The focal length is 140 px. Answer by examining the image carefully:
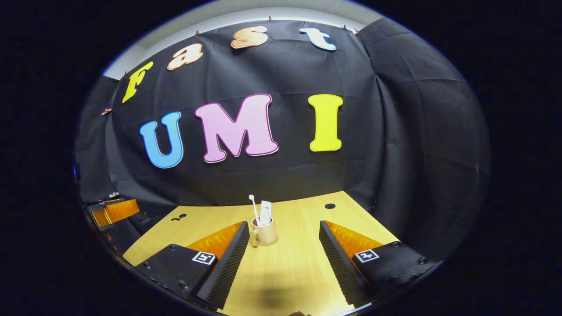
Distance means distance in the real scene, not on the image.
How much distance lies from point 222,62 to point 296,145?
0.614 m

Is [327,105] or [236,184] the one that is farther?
[236,184]

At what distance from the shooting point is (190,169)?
2.083ft

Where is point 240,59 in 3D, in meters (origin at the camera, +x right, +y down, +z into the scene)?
(-0.195, -0.553, 0.484)

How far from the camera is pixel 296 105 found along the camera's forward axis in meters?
0.591

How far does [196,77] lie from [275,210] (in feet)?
2.828

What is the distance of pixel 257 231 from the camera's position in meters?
0.416

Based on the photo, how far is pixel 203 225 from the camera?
0.563 metres

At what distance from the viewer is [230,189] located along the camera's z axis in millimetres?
707

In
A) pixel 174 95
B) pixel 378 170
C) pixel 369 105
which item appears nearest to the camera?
pixel 174 95

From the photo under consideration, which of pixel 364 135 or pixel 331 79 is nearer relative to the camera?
pixel 331 79

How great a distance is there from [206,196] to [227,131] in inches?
17.66

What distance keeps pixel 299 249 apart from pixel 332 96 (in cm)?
73.9

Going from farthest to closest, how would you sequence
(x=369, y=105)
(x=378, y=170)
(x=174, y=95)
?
(x=378, y=170) > (x=369, y=105) > (x=174, y=95)

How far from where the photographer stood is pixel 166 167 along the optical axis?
59.2 cm

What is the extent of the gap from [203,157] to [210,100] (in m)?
0.316

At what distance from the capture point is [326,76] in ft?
1.804

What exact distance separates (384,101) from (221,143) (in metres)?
0.902

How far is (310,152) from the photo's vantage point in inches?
26.29

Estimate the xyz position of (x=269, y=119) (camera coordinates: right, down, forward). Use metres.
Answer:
(-0.052, -0.215, 0.599)

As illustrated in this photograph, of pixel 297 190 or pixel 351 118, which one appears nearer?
pixel 351 118

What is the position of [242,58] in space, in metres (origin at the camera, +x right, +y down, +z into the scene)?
(-0.187, -0.562, 0.483)

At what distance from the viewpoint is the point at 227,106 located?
55.6 cm
